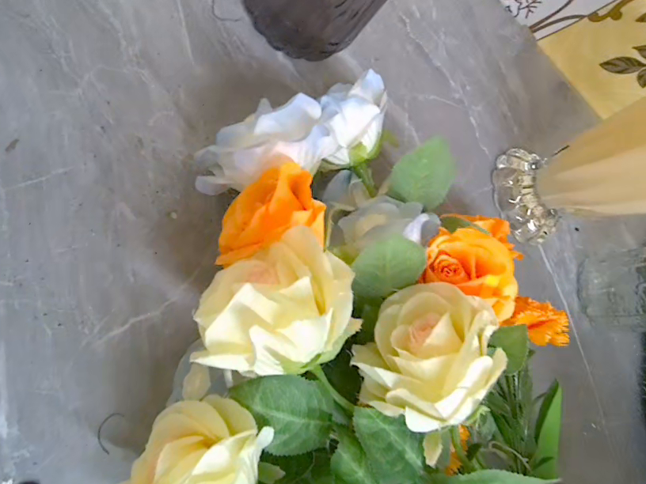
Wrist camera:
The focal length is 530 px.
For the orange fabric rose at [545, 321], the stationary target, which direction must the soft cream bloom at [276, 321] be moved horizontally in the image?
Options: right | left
right
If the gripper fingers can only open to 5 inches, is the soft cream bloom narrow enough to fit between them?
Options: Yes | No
Yes
